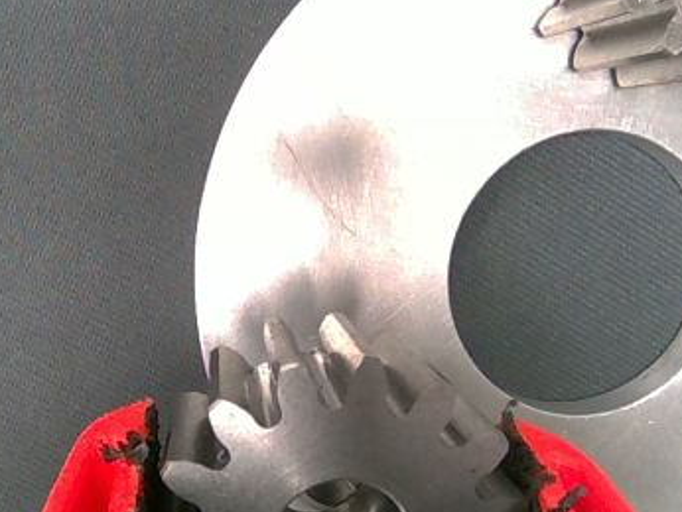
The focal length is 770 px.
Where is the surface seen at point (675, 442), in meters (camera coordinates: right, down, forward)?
(0.064, 0.036, 0.156)

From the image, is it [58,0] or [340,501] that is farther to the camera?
[58,0]

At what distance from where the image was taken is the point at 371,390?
0.083 metres

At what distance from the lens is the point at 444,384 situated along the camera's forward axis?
0.085 metres

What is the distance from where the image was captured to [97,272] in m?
0.137

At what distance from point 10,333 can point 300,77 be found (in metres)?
0.070

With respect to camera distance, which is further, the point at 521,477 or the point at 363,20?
the point at 363,20

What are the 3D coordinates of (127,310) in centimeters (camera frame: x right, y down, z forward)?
(-3.9, 1.0, 13.9)

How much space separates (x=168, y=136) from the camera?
0.136m

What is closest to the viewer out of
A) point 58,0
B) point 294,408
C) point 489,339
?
point 294,408

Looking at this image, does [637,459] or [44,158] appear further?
[637,459]

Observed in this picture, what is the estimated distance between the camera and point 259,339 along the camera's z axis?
13.9 centimetres

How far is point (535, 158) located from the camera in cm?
14.8

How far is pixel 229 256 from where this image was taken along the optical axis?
136mm

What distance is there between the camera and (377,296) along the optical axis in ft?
0.465

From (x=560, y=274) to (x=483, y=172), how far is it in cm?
2.7

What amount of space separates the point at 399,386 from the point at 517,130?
7.1cm

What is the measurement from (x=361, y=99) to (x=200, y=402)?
6.7 centimetres

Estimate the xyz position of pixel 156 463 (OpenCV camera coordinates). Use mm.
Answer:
(-21, 23, 84)

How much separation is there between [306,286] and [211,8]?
0.052m

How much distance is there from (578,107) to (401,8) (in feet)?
0.120

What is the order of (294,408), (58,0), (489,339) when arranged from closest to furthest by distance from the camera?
(294,408) → (58,0) → (489,339)

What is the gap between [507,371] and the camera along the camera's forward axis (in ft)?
0.502
